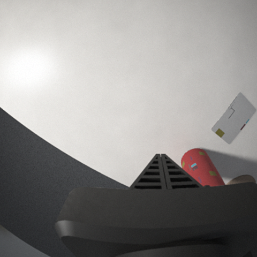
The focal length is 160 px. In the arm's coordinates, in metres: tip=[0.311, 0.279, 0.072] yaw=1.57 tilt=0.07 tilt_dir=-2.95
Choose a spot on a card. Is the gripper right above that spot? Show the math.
Card: pixel (234, 119)
Where the gripper would land: (155, 112)
Error right in the picture ≈ 0.143 m
Error up in the picture ≈ -0.010 m
Picture right, in the arm's axes = (cos(yaw), sin(yaw)) = (cos(1.57), sin(1.57)) = (0.001, 1.000)
Picture up, in the arm's axes = (-sin(yaw), cos(yaw)) = (-1.000, 0.001)
Move = error right × picture right + error up × picture up = 0.143 × (0.001, 1.000) + (-0.010) × (-1.000, 0.001) = (0.010, 0.143) m
Target = tip + move = (0.311, 0.279) + (0.010, 0.143) = (0.321, 0.422) m
Length of the move = √(0.010² + 0.143²) = 0.143 m
Lined up (within 0.02 m)? 0.143 ≥ 0.02, so no
